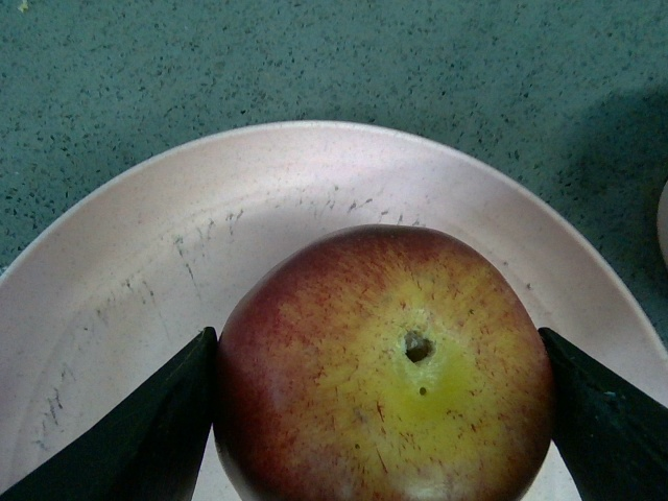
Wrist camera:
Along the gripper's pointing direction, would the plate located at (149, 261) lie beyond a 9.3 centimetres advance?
No
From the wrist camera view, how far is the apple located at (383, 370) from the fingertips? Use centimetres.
2.7
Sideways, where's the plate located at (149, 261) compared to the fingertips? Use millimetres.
74 to the left
